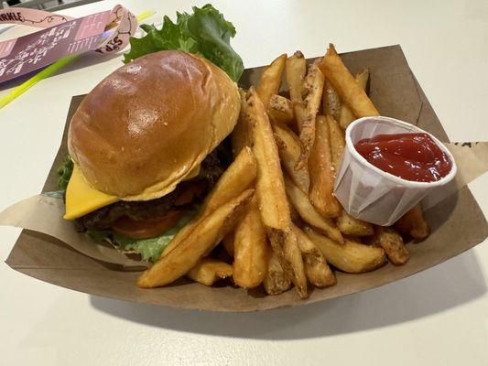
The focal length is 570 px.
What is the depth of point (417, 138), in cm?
27.8
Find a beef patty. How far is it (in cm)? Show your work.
Pixel: (162, 202)
Edges: (80, 230), (228, 164)
Size in pixels = √((228 - 80)² + (230 - 164)²) = 162 px
Actual size ≈ 9.4 cm
Depth = focal length × actual size / size in pixels = 570 × 9.4 / 162 = 33.1 cm
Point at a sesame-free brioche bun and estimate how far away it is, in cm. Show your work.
Pixel: (152, 123)
Edges: (81, 169), (227, 76)
Size in pixels = √((227 - 81)² + (169 - 76)²) = 173 px
Actual size ≈ 9.6 cm
Depth = focal length × actual size / size in pixels = 570 × 9.6 / 173 = 31.6 cm
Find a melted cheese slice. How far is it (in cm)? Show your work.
Pixel: (91, 195)
Edges: (67, 200), (199, 171)
Size in pixels = √((199 - 67)² + (200 - 171)²) = 135 px
Actual size ≈ 7.7 cm
Depth = focal length × actual size / size in pixels = 570 × 7.7 / 135 = 32.5 cm
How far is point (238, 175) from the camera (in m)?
0.30
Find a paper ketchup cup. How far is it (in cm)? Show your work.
Pixel: (376, 182)
Edges: (376, 117), (383, 225)
Size in pixels = √((383 - 376)² + (225 - 117)²) = 108 px
Actual size ≈ 5.4 cm
Depth = focal length × actual size / size in pixels = 570 × 5.4 / 108 = 28.5 cm
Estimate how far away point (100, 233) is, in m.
0.35
